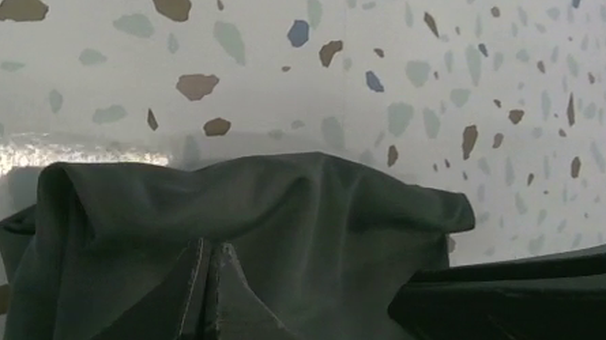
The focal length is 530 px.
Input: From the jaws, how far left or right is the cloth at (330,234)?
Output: right: 4.9 centimetres
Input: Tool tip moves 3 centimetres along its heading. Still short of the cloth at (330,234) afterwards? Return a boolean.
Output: true
